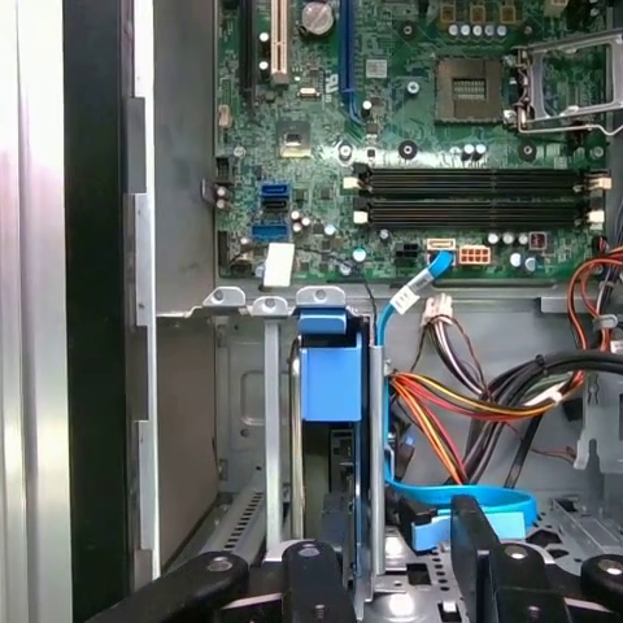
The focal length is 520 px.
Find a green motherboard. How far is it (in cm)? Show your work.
Position in the image: (371, 152)
Opposite edges: (217, 141), (605, 141)
Size in pixels = 605 - 217 = 388 px
Physical size ≈ 24.3 cm
Depth = focal length · physical size / size in pixels = 520 · 24.3 / 388 = 32.6 cm
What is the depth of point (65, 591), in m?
0.347
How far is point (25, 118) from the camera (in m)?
0.340
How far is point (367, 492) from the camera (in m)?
0.195
